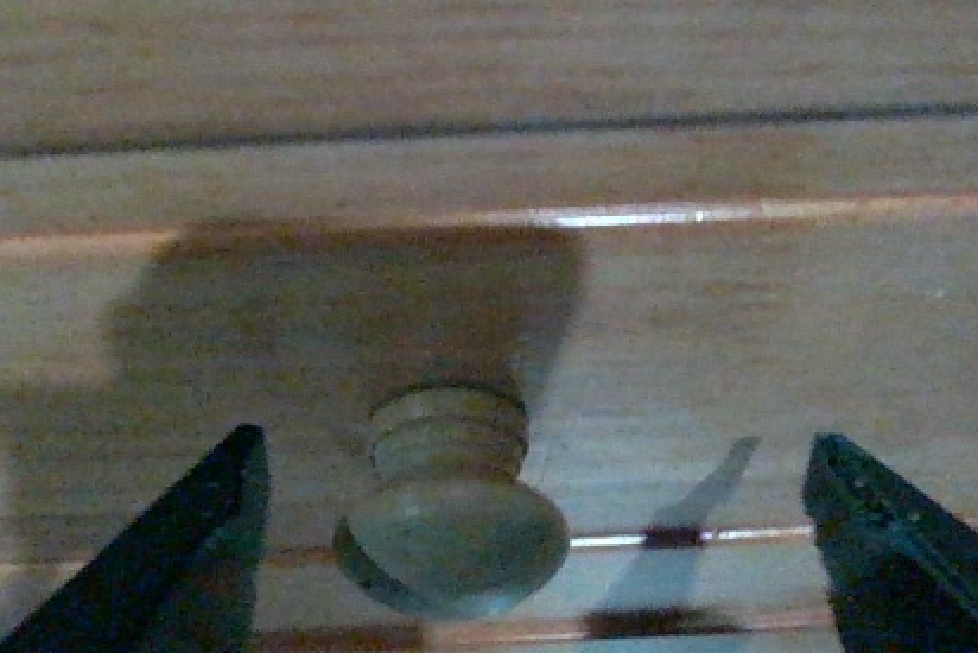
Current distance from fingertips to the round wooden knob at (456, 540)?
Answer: Approximately 0.012 m
